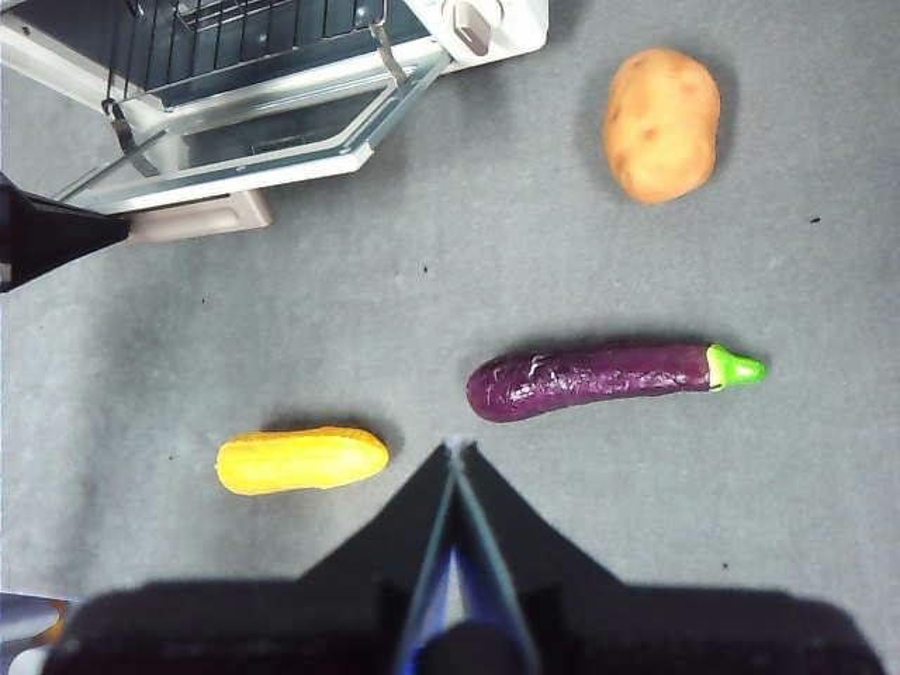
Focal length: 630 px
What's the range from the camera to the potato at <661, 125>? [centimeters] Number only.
35.3
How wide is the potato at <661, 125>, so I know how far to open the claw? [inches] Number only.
2.4
